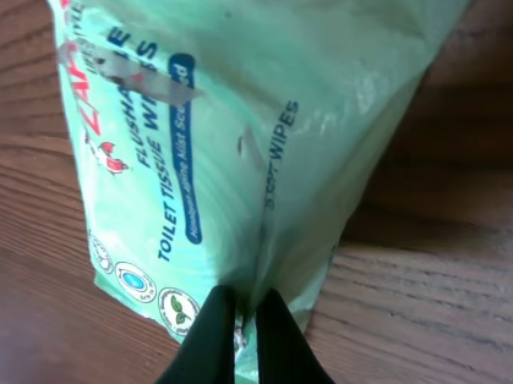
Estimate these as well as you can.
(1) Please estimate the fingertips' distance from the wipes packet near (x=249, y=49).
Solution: The gap is 6.0 centimeters.
